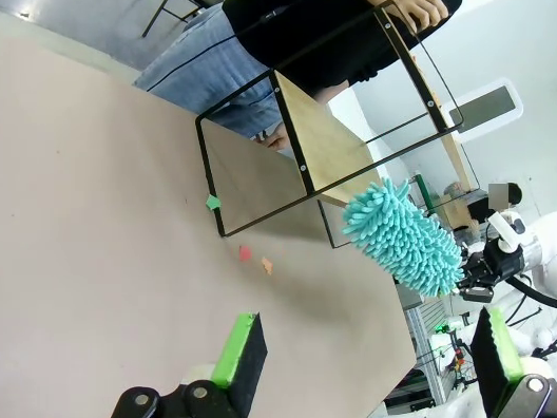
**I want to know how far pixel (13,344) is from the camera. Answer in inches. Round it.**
Somewhere near 10 in.

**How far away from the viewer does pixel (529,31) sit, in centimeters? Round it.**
211 cm, roughly.

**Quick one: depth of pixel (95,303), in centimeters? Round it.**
Close to 34 cm.

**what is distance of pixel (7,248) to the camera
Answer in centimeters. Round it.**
I'd say 28 cm.

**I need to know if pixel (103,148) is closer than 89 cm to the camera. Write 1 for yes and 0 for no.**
1

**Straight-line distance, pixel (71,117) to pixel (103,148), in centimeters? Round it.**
About 6 cm, straight-line.

